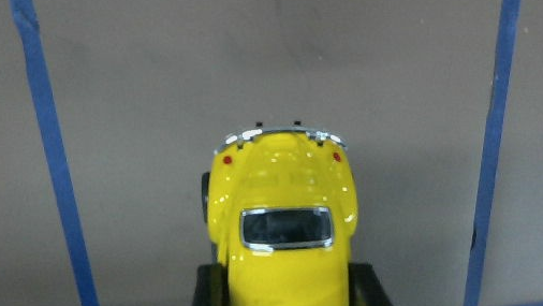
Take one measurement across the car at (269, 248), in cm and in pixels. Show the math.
Real size ≈ 4.0 cm
Opposite edges: (216, 250), (350, 246)
Apparent size = √((350 − 216)² + (250 − 246)²) = 134 px
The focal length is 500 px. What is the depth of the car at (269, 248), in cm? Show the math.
Depth = focal length × real size / apparent size = 500 × 4.0 / 134 = 14.9 cm
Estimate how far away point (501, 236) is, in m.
0.308
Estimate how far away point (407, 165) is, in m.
0.283
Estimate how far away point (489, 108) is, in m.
0.275
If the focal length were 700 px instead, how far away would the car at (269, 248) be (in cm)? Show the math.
Depth = focal length × real size / apparent size = 700 × 4.0 / 134 = 20.9 cm
